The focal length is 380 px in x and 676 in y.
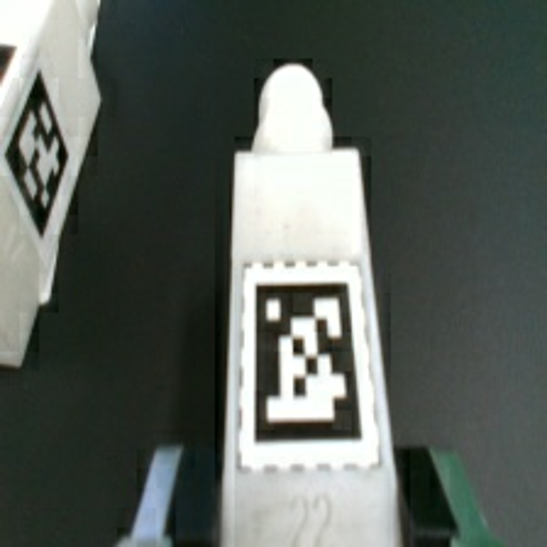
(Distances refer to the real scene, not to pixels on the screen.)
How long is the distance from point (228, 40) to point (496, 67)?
0.349ft

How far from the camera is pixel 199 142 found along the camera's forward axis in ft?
0.445

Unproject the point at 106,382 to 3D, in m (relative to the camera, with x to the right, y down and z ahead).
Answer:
(-0.046, 0.017, 0.105)

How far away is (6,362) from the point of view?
0.104 m

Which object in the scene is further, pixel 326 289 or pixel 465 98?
pixel 465 98

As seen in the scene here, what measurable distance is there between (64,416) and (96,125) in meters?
0.062

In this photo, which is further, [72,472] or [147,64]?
[147,64]

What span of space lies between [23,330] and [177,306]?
0.041 metres

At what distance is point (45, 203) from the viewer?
11.3 centimetres

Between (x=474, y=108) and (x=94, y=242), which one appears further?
(x=474, y=108)

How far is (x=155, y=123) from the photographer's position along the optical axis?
0.139 metres

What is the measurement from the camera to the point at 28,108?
0.104m

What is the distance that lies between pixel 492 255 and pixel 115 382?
114 millimetres

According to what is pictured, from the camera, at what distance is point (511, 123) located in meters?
0.142

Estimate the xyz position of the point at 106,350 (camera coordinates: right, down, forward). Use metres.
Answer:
(-0.048, 0.013, 0.108)

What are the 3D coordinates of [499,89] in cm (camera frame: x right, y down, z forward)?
(8.5, -3.9, 14.8)

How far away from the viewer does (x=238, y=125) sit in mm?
139

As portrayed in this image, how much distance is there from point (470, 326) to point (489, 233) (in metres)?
0.023

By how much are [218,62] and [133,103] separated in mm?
33

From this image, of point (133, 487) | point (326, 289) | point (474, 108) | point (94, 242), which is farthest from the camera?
point (474, 108)

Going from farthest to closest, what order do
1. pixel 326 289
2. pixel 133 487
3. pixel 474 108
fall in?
pixel 474 108, pixel 133 487, pixel 326 289

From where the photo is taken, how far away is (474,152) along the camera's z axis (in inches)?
5.38

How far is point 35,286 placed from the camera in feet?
0.361
